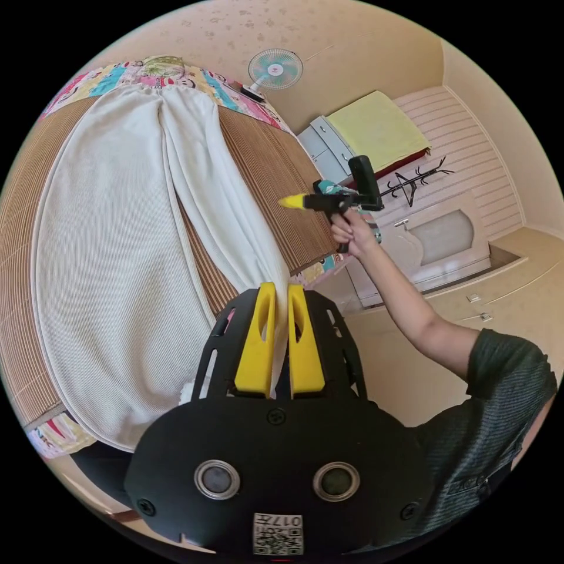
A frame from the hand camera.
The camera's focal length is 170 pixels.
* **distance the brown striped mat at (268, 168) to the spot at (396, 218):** 202 centimeters
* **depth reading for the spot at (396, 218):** 177 centimeters
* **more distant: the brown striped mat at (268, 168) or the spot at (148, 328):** the brown striped mat at (268, 168)
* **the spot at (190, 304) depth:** 20 centimeters
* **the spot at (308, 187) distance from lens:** 68 centimeters
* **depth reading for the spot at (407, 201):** 156 centimeters
